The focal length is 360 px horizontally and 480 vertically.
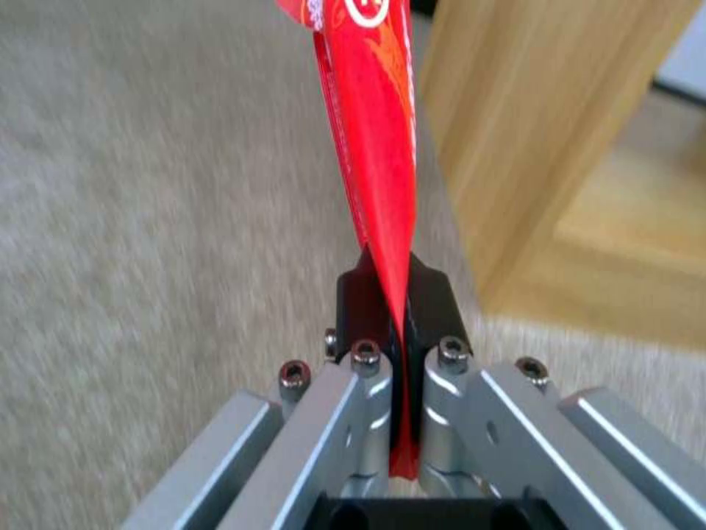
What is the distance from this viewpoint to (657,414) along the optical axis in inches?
14.55

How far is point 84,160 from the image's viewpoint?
1.038 feet

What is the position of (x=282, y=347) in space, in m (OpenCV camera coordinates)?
(-0.058, 0.050, 0.285)

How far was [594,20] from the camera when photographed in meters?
0.246

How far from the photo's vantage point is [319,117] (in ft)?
1.475

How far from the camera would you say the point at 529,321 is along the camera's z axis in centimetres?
38.1

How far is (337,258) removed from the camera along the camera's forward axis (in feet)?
1.132

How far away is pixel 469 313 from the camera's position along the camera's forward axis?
36.4cm

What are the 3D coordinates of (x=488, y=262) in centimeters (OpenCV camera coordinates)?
(13.8, -0.1, 36.9)

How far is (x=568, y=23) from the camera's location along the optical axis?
0.266 meters

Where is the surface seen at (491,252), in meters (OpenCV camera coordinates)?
(0.139, -0.009, 0.363)

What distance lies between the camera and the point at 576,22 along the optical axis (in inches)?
10.24
